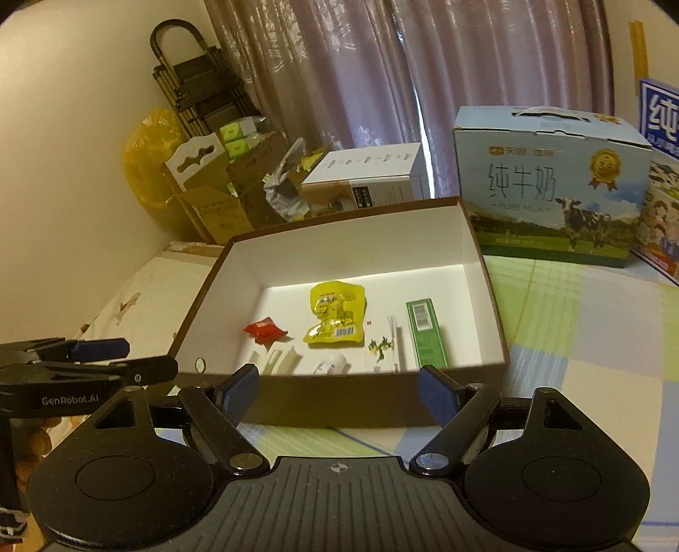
[INFO] depth to pixel (93, 381): 12.5cm
[INFO] camera distance difference pixel (167, 211) vs pixel (529, 128): 110.3cm
[INFO] pixel (186, 336) camera range: 35.1cm
[INFO] direct distance pixel (186, 336)–pixel (411, 177): 37.1cm
[INFO] pixel (415, 121) depth from viewpoint: 123.5cm
[INFO] which farther pixel (411, 177) or pixel (580, 198): pixel (411, 177)
[INFO] direct distance pixel (415, 121)–pixel (580, 198): 112.7cm
[INFO] est. distance pixel (93, 381) to pixel (529, 128): 46.2cm
